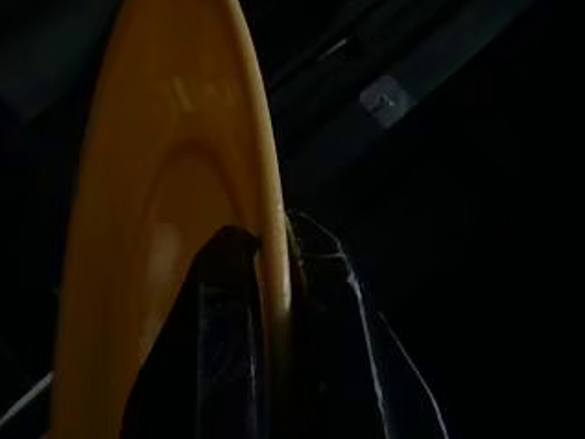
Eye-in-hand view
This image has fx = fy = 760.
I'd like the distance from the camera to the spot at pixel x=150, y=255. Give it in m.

0.204 m

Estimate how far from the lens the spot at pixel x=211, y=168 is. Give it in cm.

17.4 cm

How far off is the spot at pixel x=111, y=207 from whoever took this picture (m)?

0.221 m

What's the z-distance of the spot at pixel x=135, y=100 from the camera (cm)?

19.6 cm

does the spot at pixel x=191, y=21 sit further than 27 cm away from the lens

no

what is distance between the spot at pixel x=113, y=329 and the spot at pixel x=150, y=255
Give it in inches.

1.3 in

